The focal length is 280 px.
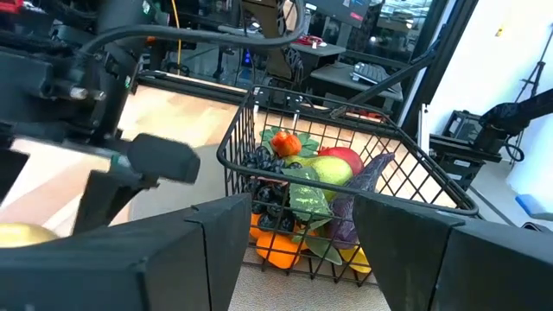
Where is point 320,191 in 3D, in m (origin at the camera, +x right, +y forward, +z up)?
(0.040, 0.274, -0.032)

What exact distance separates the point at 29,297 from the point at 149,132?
54.5cm

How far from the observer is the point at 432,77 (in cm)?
68.0

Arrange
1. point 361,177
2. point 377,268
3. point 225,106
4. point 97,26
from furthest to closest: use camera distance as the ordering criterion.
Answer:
1. point 225,106
2. point 361,177
3. point 97,26
4. point 377,268

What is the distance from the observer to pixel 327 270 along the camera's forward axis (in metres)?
0.322

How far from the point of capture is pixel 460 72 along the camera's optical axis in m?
1.913

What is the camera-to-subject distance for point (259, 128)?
2.147 ft

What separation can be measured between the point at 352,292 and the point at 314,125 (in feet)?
1.651

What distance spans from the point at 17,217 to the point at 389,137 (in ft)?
2.482

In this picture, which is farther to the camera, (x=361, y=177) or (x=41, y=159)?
(x=41, y=159)

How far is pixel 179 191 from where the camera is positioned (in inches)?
15.62

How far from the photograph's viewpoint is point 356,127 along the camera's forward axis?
30.57 inches

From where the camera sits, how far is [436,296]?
0.215 feet

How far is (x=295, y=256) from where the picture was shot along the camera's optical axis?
289mm

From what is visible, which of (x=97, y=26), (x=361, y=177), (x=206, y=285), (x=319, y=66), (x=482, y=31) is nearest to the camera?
(x=206, y=285)

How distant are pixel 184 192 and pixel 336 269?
0.229 meters

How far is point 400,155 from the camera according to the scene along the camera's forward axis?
669mm

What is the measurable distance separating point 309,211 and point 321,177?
3.03 inches

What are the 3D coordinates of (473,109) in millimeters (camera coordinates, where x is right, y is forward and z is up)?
(1405, 2004, 358)

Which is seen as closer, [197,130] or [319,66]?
[197,130]

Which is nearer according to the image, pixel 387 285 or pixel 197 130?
pixel 387 285

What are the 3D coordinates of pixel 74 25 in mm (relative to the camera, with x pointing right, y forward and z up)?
(-141, 192, 92)

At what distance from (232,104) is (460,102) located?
190.2 centimetres
